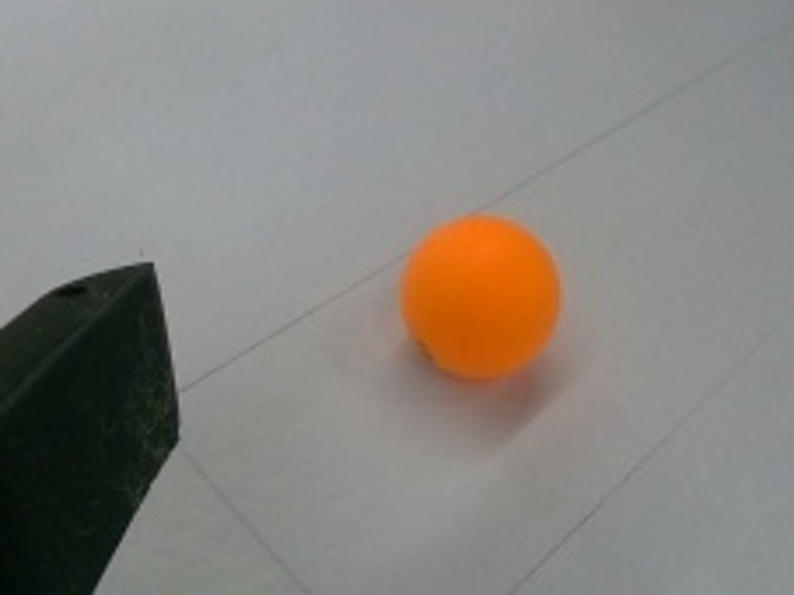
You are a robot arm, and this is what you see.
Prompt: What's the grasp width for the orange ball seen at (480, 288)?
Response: 3.7 centimeters

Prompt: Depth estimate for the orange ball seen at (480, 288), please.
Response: 17.4 centimeters

